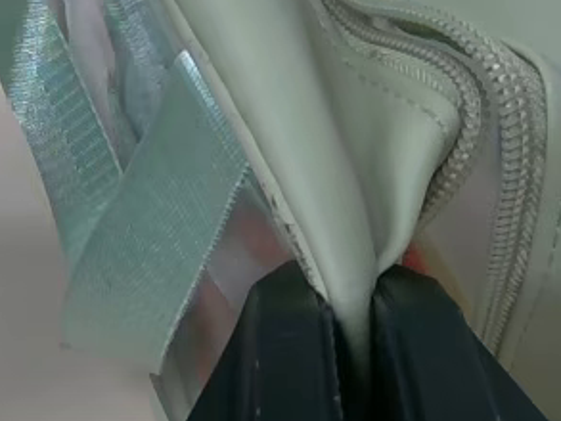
Not the pixel distance, the real one: how far is the point at column 131, row 404 from the light green webbing strap @ column 140, row 234? In cm, please.
Answer: 10.8 cm
When you look at this picture and think about how far things are from the camera, which would you say is nearer, the light green webbing strap @ column 140, row 234 or the point at column 60, row 188?
Answer: the light green webbing strap @ column 140, row 234
Which has more distance from the camera: the point at column 131, row 404 or the point at column 309, row 20?
Answer: the point at column 131, row 404
Tell me the distance from the viewpoint to the point at column 387, row 201. In cm, please.
Answer: 9.3 cm
Distance between the point at column 113, row 94 and the point at column 224, row 23 please
In cm, please.
Answer: 6.0 cm
If you measured straight from the point at column 89, row 134 to the point at column 60, row 188 with a ruler, what would you get? In cm, please.
Answer: 1.8 cm
